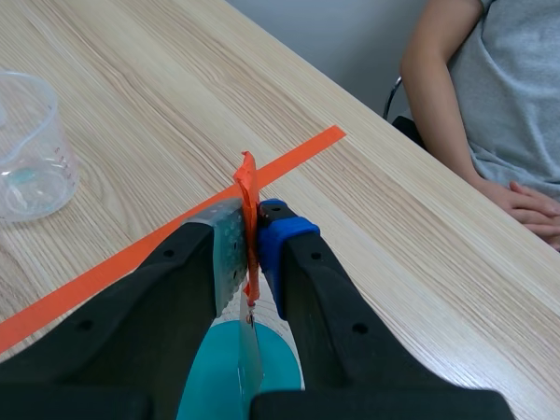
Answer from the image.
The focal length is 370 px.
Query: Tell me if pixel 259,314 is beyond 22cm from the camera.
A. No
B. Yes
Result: B. Yes
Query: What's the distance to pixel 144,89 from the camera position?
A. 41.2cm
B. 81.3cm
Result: A. 41.2cm
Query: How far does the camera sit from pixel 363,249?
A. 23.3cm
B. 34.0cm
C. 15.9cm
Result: B. 34.0cm
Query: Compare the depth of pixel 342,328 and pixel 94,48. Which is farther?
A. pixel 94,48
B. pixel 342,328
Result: A. pixel 94,48
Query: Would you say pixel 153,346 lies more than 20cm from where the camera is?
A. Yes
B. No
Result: B. No
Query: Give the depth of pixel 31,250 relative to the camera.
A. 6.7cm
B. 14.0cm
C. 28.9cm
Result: C. 28.9cm
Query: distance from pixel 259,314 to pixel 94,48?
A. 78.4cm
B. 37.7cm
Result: B. 37.7cm
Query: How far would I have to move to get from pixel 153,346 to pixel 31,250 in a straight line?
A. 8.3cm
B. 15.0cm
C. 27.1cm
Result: C. 27.1cm
